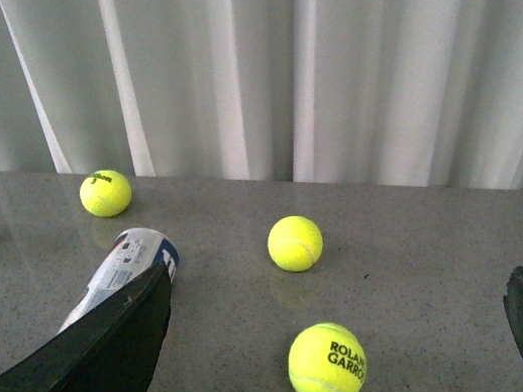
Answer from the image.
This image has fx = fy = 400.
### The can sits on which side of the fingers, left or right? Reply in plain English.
Measured against the claw, the can lies left.

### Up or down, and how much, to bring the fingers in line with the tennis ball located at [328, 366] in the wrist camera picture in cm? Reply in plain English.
The TCP, moving up or down in the tool frame to center on the tennis ball located at [328, 366], needs to go 22.4 cm down.

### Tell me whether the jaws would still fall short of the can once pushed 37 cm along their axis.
no

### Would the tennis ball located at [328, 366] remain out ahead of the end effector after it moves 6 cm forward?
yes

